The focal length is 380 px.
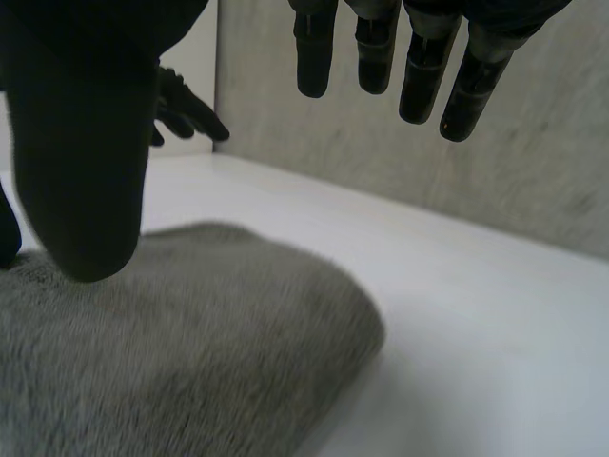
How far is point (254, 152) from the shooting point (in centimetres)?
89.4

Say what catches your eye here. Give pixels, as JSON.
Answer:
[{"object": "towel", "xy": [190, 334]}]

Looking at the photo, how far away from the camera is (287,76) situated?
0.792 m

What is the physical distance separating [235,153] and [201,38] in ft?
0.888

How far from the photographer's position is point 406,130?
0.660m

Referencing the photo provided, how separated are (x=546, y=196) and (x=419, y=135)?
0.717ft

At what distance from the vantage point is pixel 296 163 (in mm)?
825

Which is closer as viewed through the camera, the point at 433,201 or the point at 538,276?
the point at 538,276

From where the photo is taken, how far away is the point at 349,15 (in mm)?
678

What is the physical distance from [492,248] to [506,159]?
0.500ft

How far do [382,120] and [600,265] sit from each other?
1.317 ft

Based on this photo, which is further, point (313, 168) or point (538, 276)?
point (313, 168)

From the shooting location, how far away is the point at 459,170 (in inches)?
24.45

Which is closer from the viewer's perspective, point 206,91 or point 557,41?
point 557,41

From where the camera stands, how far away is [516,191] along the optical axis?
1.886ft

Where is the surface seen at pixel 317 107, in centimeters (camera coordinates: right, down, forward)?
(3.3, -24.1, 76.3)

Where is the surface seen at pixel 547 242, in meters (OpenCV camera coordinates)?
(0.372, 0.026, 0.562)

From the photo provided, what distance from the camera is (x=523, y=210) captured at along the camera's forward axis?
0.574 meters
